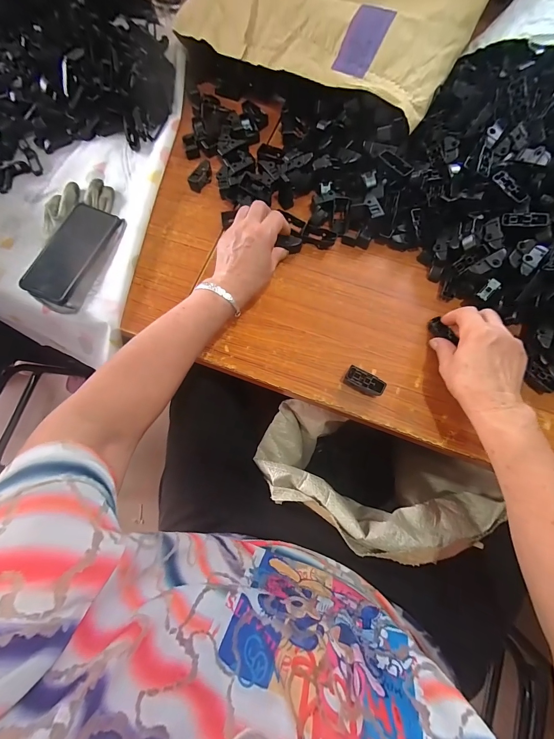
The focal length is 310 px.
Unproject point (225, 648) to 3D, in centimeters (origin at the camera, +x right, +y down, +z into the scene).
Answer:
(-3.8, 20.8, 23.4)

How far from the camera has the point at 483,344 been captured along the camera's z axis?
32.9 centimetres

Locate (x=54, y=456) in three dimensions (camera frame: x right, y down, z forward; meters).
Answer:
(-0.173, 0.068, 0.245)

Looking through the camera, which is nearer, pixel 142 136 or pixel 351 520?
pixel 351 520

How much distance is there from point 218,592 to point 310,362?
0.270m

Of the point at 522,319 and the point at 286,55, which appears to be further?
the point at 286,55

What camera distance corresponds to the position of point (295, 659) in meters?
0.242

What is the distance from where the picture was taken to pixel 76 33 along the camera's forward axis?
50.7 cm

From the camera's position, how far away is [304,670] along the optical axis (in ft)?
0.763

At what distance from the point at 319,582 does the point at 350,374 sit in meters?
0.248

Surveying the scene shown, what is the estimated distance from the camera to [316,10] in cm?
44.8

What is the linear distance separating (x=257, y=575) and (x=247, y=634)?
9.8 centimetres

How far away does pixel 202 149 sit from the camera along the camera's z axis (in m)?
0.526

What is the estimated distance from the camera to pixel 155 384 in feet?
1.087

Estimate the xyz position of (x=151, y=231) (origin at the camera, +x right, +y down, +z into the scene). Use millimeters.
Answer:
(-195, -214, 487)

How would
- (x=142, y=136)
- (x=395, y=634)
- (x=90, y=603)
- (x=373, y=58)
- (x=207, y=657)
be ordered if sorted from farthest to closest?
(x=142, y=136)
(x=373, y=58)
(x=395, y=634)
(x=207, y=657)
(x=90, y=603)

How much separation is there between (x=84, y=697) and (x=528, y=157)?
24.43 inches

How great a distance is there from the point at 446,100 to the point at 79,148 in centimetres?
59.4

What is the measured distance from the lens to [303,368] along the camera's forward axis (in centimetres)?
42.0

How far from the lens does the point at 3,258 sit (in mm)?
480

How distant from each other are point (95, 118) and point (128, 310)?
14.61 inches

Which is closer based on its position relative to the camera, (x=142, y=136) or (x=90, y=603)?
(x=90, y=603)

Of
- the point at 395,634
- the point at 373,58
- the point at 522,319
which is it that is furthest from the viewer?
the point at 373,58
